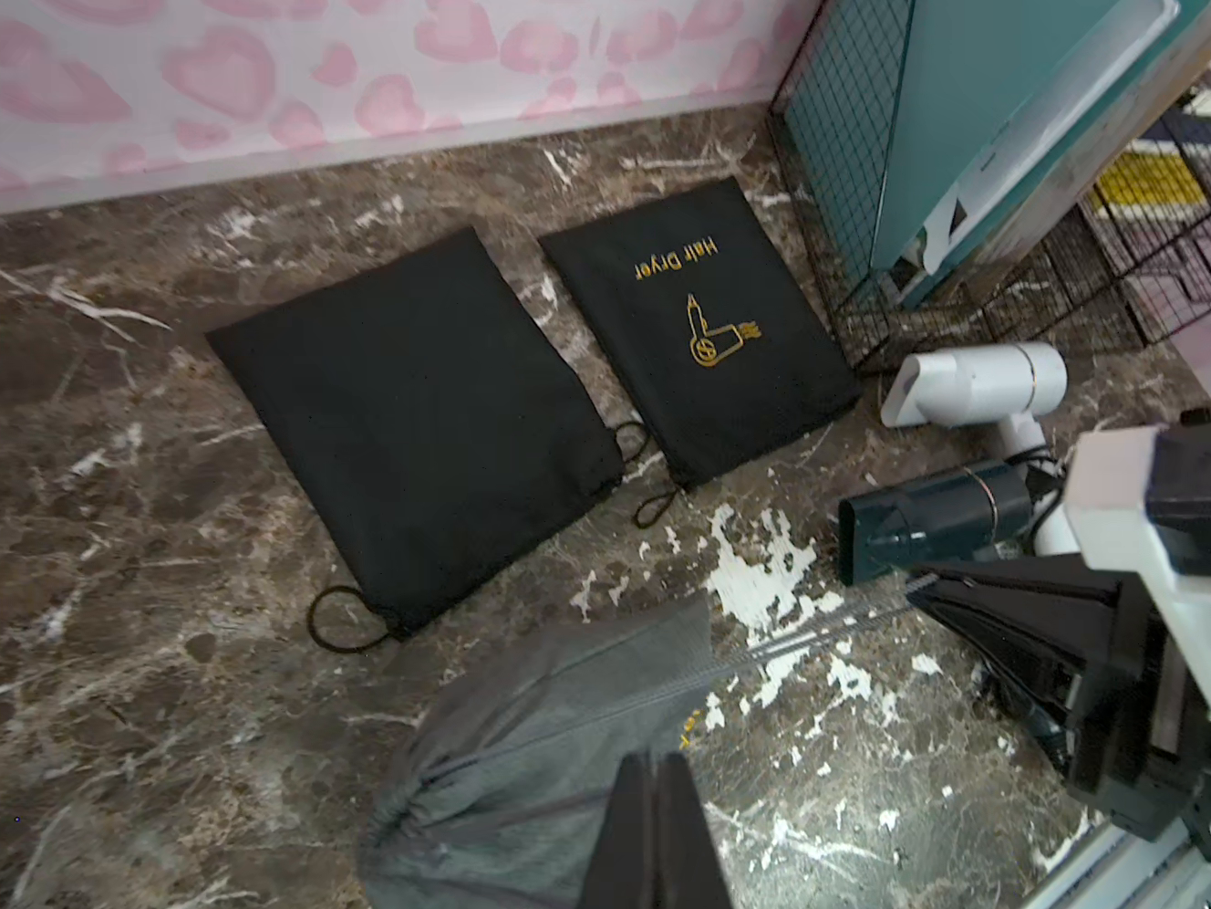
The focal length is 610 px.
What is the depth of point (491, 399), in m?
0.463
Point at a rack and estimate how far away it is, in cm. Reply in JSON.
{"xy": [1064, 301], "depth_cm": 69.3}
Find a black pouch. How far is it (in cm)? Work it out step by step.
Pixel: (438, 430)
Endpoints: (347, 280), (512, 560)
Apparent size = √((512 − 347)² + (560 − 280)²) = 325 px
Real size ≈ 23.5 cm
Distance from the camera = focal length × real size ÷ apparent size = 610 × 23.5 ÷ 325 = 44.1 cm
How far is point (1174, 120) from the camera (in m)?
0.541
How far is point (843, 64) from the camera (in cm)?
55.6
